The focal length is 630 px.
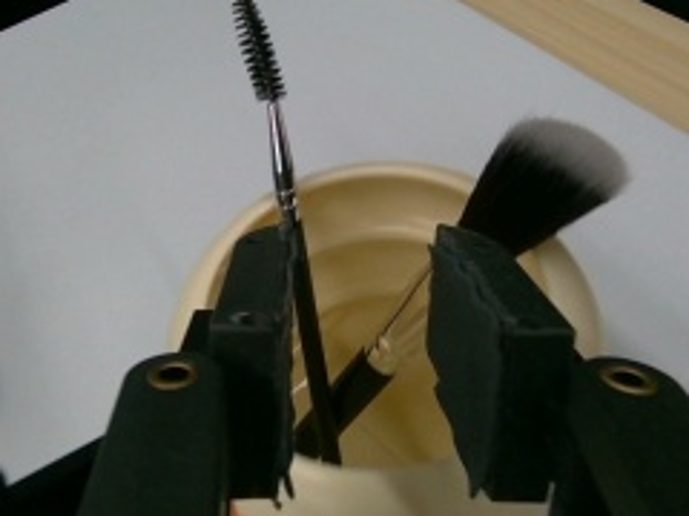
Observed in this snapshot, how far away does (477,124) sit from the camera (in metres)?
0.311

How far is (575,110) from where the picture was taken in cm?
31.0

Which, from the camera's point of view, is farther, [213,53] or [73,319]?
[213,53]

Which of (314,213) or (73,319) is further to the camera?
(73,319)

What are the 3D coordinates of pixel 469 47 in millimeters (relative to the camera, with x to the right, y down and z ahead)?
(69, -118, 348)

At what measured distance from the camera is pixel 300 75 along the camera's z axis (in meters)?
0.352

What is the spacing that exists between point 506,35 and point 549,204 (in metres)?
0.250

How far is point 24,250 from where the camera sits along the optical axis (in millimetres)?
300

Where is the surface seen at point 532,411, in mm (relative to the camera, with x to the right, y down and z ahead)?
(22, 18, 75)

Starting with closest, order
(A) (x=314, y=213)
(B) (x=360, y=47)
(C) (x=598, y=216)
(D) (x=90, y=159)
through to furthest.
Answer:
(A) (x=314, y=213) < (C) (x=598, y=216) < (D) (x=90, y=159) < (B) (x=360, y=47)

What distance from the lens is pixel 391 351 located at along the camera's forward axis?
0.543ft

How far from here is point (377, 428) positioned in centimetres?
21.6

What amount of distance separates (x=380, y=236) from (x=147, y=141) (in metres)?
0.198

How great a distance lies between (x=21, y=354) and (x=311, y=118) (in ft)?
0.596

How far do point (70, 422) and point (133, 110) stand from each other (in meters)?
0.188

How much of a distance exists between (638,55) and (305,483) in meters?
0.344

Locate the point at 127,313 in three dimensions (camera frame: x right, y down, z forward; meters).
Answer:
(-0.096, 0.025, 0.271)

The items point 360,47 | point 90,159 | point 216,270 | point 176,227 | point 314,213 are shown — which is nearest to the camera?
point 216,270

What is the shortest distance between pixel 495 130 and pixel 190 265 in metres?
0.160

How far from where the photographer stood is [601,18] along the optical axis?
38.6 centimetres

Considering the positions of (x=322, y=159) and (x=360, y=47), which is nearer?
(x=322, y=159)

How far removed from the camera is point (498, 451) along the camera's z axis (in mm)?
76

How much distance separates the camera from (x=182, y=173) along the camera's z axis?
318 mm
